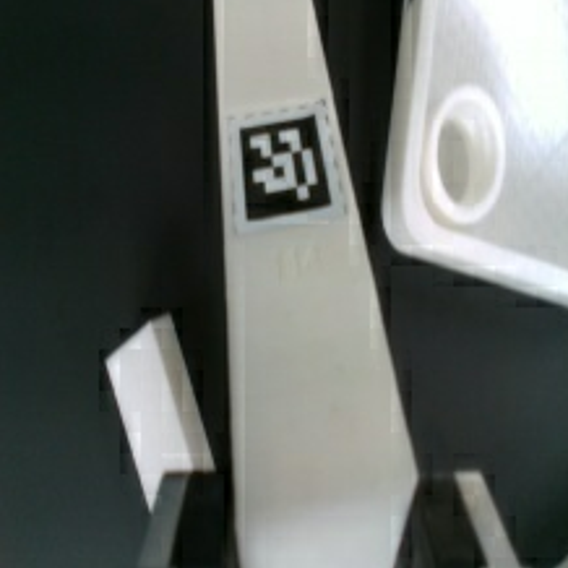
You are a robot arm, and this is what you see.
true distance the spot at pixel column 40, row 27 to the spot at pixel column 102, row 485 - 127 millimetres.
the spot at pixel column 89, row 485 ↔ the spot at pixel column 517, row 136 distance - 227 millimetres.
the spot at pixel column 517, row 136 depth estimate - 198 millimetres.
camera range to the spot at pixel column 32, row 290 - 200 millimetres.
